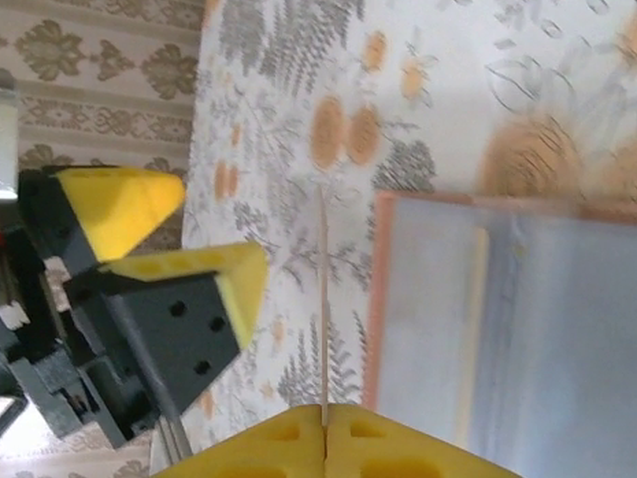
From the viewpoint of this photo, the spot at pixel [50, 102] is 62 cm away.
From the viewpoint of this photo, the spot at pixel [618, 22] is 14 cm away.
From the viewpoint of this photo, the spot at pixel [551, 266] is 15 cm away.
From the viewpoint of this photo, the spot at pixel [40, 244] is 27 cm away.
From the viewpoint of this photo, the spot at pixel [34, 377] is 18 cm away.
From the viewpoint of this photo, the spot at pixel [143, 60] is 65 cm away.
